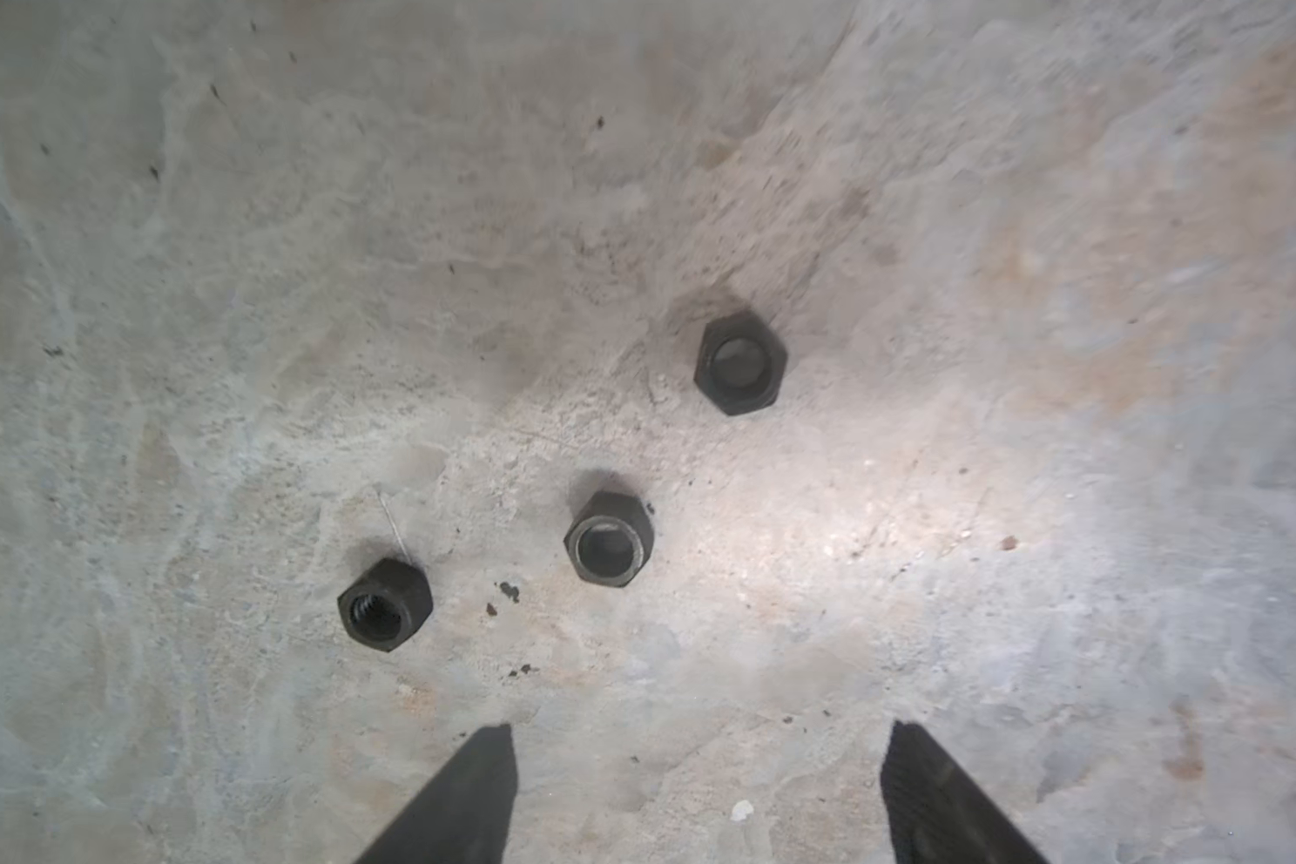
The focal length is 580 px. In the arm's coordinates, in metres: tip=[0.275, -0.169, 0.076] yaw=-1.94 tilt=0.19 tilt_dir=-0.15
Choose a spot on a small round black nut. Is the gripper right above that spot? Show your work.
Small round black nut: at (389, 597)
Spot straight below the gripper: (706, 536)
Gap right in the image ≈ -0.087 m
Gap up in the image ≈ -0.013 m
Image right, in the arm's axes = (cos(yaw), sin(yaw)) = (cos(-1.94), sin(-1.94)) = (-0.361, -0.933)
Image up, in the arm's axes = (-sin(yaw), cos(yaw)) = (0.933, -0.361)
Move = gap right × image right + gap up × image up = -0.087 × (-0.361, -0.933) + (-0.013) × (0.933, -0.361) = (0.019, 0.086) m
Goal = tip + move = (0.275, -0.169) + (0.019, 0.086) = (0.294, -0.083) m
Distance to move = √(0.019² + 0.086²) = 0.088 m
Lined up (within 0.02 m)? 0.088 ≥ 0.02, so no
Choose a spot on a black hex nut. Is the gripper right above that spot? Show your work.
Black hex nut: at (610, 540)
Spot straight below the gripper: (706, 536)
Gap right in the image ≈ -0.026 m
Gap up in the image ≈ 0.001 m
Image right, in the arm's axes = (cos(yaw), sin(yaw)) = (cos(-1.94), sin(-1.94)) = (-0.361, -0.933)
Image up, in the arm's axes = (-sin(yaw), cos(yaw)) = (0.933, -0.361)
Move = gap right × image right + gap up × image up = -0.026 × (-0.361, -0.933) + 0.001 × (0.933, -0.361) = (0.010, 0.024) m
Goal = tip + move = (0.275, -0.169) + (0.010, 0.024) = (0.285, -0.145) m
Distance to move = √(0.010² + 0.024²) = 0.026 m
Lined up (within 0.02 m)? 0.026 ≥ 0.02, so no
